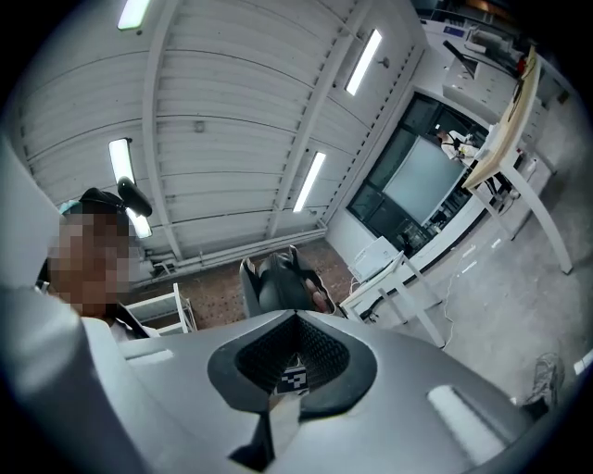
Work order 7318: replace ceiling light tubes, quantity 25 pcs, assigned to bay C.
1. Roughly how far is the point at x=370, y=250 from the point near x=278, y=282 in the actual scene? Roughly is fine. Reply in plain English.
Around 4 ft, point to point.
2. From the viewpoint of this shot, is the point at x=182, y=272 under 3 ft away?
no
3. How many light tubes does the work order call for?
The work order calls for 25 pcs.
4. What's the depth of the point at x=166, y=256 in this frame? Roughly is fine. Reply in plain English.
The depth is 6 ft.
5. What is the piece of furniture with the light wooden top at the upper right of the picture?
It is a table with white legs.
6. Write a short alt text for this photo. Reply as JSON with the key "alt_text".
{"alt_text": "Tilted fisheye view of a room with white tables, a whiteboard, ceiling lights and a person with a blurred face at the left"}
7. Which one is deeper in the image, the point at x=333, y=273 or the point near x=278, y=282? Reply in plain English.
The point at x=333, y=273 is the more distant one.
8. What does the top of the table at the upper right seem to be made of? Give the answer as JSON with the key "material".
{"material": "wood"}
